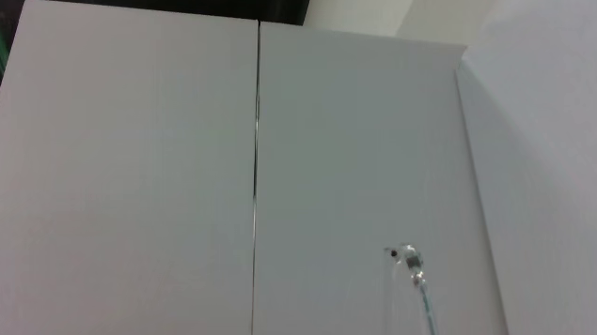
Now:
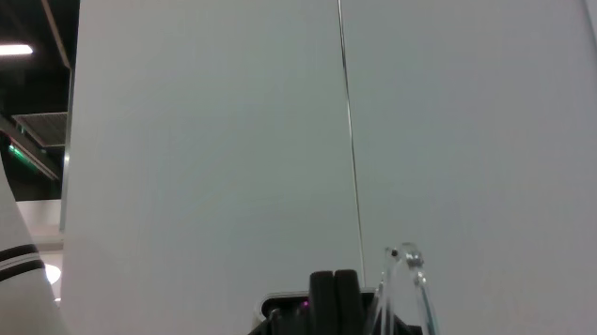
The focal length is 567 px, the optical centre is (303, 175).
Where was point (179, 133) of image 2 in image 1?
[79, 239]
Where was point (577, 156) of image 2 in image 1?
[460, 301]
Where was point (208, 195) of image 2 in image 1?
[98, 307]
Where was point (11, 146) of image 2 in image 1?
out of view
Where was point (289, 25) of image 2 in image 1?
[208, 146]
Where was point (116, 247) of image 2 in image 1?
out of view
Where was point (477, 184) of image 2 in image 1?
[368, 320]
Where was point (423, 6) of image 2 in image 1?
[334, 146]
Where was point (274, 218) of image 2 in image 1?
out of view
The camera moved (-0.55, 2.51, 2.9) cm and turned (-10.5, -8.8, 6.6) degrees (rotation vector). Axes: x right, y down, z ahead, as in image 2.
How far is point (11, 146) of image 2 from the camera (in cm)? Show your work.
In image 1: out of view, so can't triangulate
Depth ≈ 331.9 cm
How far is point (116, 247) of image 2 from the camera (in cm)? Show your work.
In image 1: out of view, so can't triangulate
Depth ≈ 72.6 cm
